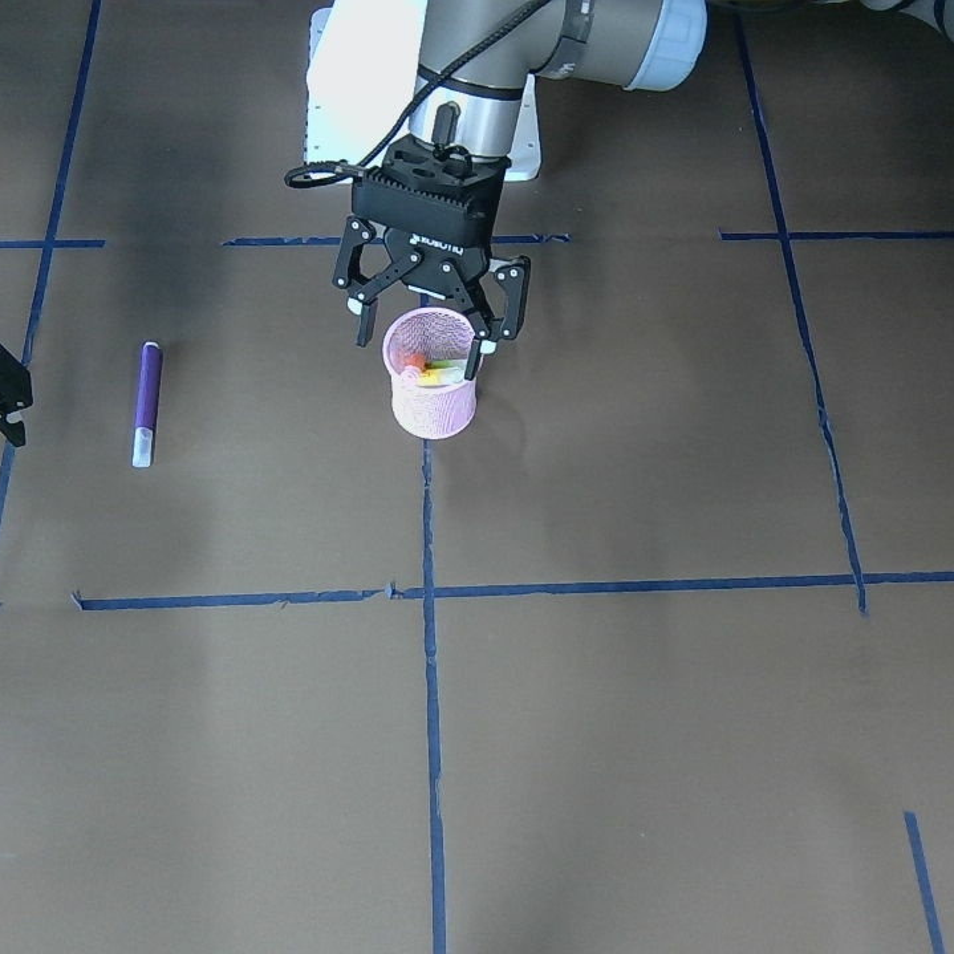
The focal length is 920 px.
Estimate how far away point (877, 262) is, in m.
1.010
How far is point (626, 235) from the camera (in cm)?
101.1
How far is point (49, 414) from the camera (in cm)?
88.9
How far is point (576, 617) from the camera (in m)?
0.831
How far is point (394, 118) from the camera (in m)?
1.042
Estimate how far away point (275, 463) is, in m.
0.880
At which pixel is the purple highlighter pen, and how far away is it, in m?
(147, 415), 0.882 m
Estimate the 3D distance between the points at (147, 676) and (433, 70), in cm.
54.5
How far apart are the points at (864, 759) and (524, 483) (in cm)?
38.6
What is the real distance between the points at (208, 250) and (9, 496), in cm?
32.5
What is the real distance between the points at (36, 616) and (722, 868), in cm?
62.8
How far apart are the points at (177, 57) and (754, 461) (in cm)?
81.6
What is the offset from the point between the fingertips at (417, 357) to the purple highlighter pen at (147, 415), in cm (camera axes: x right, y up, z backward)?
-27.0, -3.8, -13.6
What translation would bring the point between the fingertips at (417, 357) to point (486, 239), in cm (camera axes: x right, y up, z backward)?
5.7, 7.7, 7.3
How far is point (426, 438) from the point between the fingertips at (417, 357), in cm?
16.0
